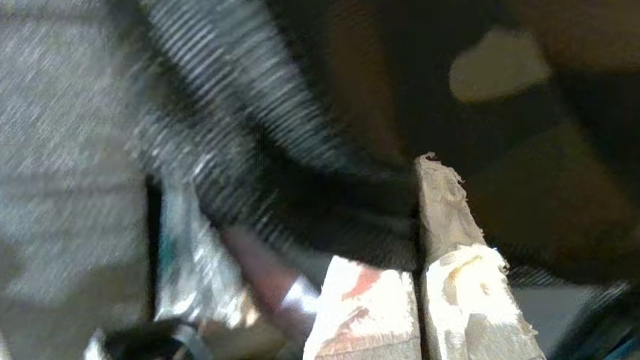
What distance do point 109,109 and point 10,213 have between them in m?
0.18

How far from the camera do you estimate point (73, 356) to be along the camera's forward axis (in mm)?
785

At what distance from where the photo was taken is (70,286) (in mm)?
736

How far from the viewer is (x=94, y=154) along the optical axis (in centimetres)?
67.6

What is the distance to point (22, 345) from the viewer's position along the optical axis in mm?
732

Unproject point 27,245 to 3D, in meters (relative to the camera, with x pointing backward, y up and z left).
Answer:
(-0.677, -0.089, 0.394)

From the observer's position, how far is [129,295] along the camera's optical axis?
0.79 m

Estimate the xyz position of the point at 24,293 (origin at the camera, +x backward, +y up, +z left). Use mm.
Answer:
(-702, -161, 414)

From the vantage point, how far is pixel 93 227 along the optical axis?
71.8 centimetres

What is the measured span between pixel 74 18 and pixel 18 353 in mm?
492

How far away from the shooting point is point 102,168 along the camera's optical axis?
2.266 ft

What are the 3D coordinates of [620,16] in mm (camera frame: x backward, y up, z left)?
(-270, 96, -176)

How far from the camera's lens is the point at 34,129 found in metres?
0.62

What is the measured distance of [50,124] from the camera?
0.63 meters
